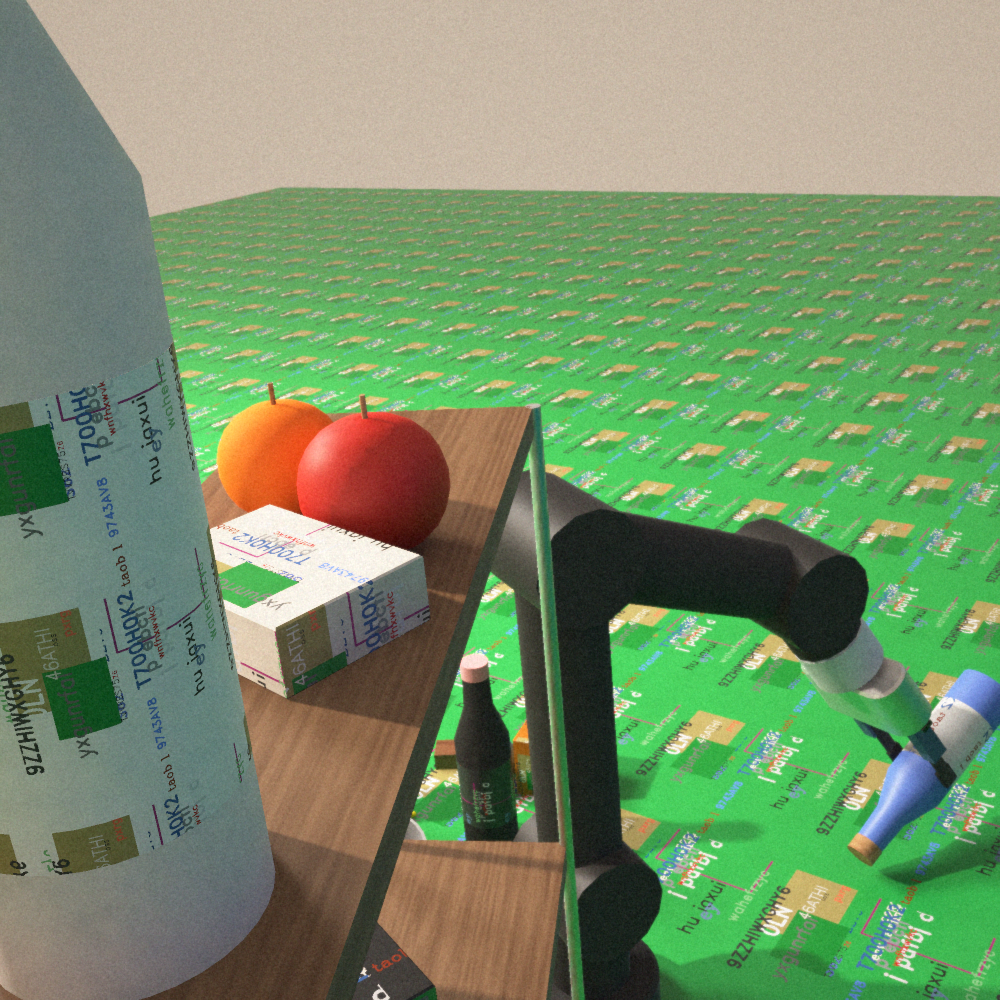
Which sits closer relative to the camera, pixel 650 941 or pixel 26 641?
pixel 26 641

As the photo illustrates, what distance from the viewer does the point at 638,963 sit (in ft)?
3.60

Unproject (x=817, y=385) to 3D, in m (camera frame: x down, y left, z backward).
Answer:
(-0.264, -0.732, -2.740)

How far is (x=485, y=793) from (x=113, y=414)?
1079 mm

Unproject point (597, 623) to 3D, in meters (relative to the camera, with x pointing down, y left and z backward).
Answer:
(0.094, -0.074, -0.905)

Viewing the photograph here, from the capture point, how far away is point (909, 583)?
1811 millimetres

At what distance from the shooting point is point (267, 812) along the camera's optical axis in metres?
0.35

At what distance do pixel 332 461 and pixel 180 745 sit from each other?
0.22 m

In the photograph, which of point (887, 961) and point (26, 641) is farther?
point (887, 961)

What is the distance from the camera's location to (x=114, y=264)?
241 millimetres

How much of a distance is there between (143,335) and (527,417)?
0.43 metres

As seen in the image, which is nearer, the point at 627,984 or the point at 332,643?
the point at 332,643

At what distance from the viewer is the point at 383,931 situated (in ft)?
1.56

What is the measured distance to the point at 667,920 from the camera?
1.19 meters

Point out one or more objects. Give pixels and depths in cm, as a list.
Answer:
- bottle [917, 775]: 121.4 cm

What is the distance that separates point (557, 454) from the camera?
2.46 metres

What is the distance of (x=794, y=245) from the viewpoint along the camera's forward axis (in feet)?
13.90

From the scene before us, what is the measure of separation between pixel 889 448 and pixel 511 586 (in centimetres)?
161.5
